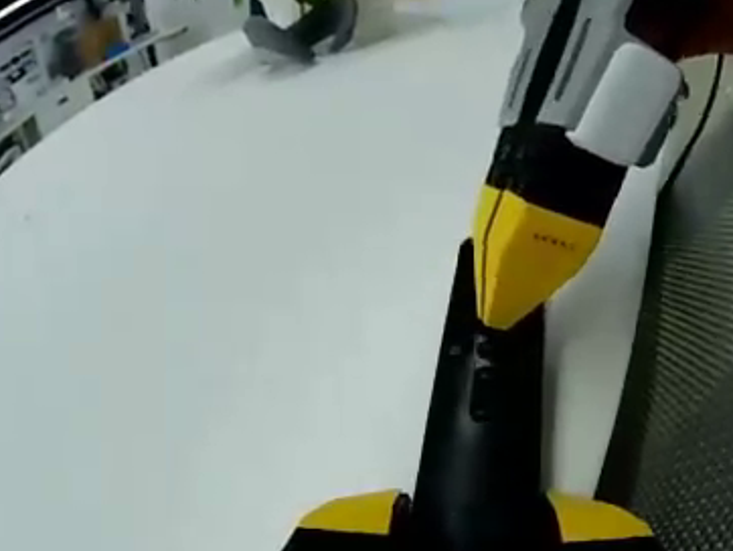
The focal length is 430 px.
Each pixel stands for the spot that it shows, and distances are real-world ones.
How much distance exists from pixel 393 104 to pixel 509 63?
16.9 centimetres

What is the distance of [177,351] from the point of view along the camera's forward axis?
0.637ft

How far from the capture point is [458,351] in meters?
0.144

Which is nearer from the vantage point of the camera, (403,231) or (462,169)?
(403,231)

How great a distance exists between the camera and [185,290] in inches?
8.93

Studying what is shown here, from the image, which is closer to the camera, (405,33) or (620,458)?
(620,458)

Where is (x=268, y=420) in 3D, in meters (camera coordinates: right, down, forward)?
(-0.040, 0.055, 0.158)

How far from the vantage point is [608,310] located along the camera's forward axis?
0.160 meters

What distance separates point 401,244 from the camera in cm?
21.8

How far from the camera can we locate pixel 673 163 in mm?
219

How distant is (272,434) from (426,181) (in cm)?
17.3

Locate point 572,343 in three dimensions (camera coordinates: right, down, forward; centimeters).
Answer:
(8.0, 2.7, 15.3)

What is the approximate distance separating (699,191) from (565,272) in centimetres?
13.9

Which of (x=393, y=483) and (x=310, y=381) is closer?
(x=393, y=483)

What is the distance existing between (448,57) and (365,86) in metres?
0.124

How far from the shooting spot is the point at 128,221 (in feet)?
1.006

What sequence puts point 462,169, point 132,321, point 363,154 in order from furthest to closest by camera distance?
1. point 363,154
2. point 462,169
3. point 132,321

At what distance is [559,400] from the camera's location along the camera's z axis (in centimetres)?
13.7

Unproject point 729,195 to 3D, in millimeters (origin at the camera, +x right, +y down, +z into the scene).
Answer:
(171, -41, 148)

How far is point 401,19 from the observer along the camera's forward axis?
2.358ft

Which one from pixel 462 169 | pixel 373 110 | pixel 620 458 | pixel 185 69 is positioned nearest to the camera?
pixel 620 458

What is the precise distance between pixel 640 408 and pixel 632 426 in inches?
0.43

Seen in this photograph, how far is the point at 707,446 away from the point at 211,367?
0.200 m
